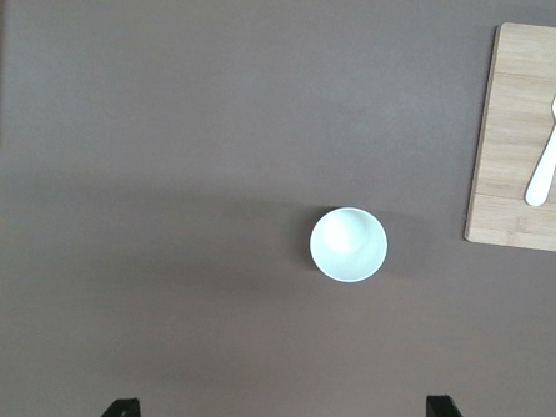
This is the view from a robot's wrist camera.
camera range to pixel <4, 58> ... 57.6 cm
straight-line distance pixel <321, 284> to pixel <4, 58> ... 44.6 cm
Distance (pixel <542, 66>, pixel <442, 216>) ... 19.3 cm
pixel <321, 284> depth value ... 57.2 cm
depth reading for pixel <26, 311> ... 61.4 cm
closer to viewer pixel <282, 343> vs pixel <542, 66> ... pixel <542, 66>
